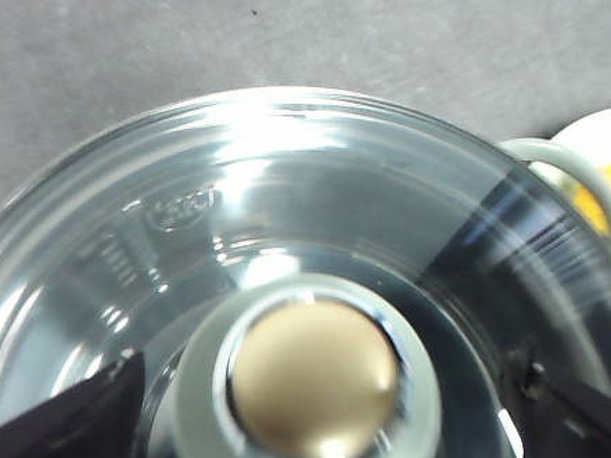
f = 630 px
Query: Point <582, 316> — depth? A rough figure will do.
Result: Around 22cm.
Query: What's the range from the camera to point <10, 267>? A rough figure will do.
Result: Around 21cm.
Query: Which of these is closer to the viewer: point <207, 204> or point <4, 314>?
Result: Point <4, 314>.
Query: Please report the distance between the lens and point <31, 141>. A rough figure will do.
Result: Around 38cm.
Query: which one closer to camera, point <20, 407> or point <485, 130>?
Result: Point <20, 407>.
